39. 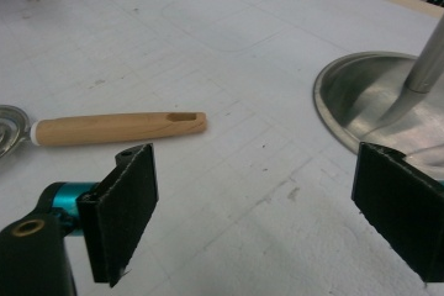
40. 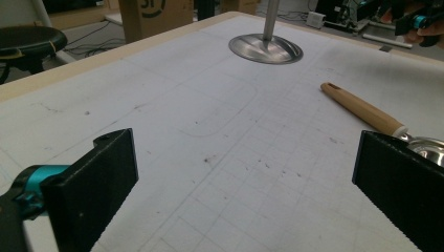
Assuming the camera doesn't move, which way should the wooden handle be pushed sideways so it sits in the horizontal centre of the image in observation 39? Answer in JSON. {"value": "right"}
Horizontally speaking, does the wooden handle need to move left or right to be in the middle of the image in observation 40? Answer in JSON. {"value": "left"}
